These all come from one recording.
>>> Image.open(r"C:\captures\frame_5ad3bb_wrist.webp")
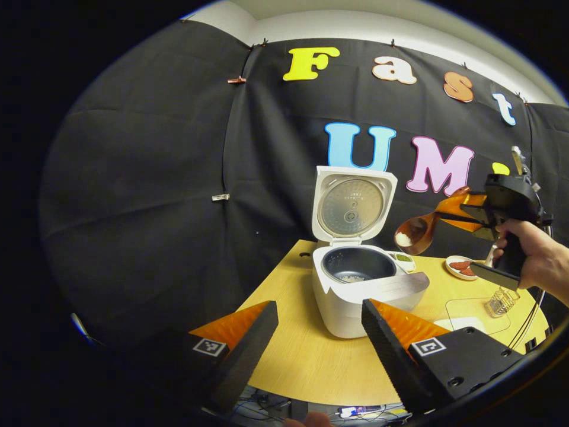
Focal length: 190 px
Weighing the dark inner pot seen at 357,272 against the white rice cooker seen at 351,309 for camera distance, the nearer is the white rice cooker.
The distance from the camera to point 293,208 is 0.96 m.
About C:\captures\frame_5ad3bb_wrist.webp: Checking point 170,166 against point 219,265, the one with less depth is point 170,166.
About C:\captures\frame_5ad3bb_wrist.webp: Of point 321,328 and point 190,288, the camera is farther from point 190,288.
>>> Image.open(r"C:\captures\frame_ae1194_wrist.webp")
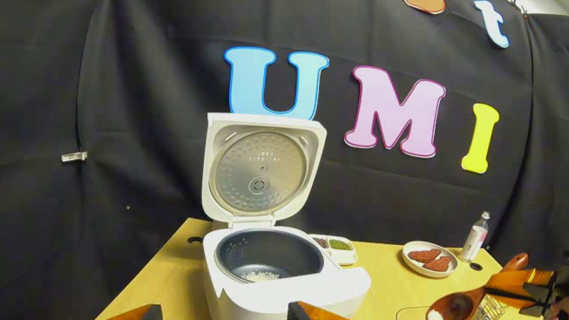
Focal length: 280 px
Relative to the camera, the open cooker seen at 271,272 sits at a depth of 0.56 m.
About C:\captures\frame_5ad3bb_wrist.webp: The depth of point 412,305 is 0.29 m.
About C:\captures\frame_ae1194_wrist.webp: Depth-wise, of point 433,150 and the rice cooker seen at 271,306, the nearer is the rice cooker seen at 271,306.
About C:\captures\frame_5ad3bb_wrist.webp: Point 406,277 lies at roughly 0.32 m from the camera.
